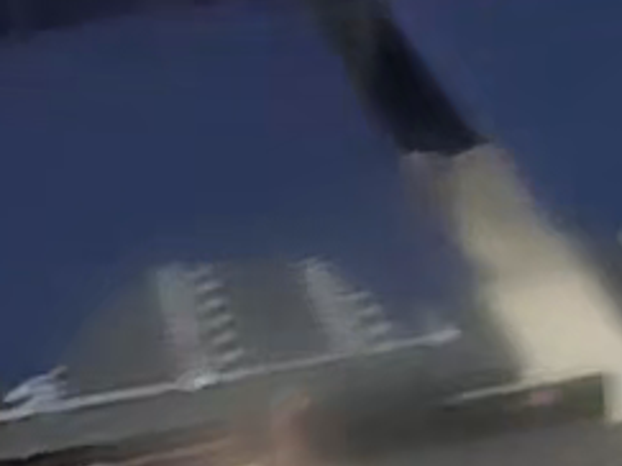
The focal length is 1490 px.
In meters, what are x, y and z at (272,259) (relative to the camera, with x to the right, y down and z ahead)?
(-0.027, 0.019, 1.042)

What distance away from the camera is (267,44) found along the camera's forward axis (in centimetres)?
127.6

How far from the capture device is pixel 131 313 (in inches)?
38.58

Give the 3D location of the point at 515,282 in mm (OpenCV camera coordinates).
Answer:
(136, 33, 1008)

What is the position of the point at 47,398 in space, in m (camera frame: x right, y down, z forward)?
(-0.166, 0.104, 0.930)

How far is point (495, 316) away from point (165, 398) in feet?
0.723

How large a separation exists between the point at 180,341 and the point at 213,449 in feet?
0.378

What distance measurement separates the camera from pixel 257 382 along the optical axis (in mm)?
909

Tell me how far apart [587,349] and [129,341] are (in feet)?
0.946

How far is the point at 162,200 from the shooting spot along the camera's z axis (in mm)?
1102

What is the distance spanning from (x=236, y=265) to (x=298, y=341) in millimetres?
101

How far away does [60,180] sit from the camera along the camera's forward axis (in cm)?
108.9

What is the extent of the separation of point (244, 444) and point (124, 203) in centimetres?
29.4

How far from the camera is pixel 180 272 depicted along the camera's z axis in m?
1.010

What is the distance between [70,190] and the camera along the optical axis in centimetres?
108.6

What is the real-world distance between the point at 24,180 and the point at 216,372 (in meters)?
0.245

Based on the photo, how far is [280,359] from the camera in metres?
0.935

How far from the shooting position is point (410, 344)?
0.941 meters
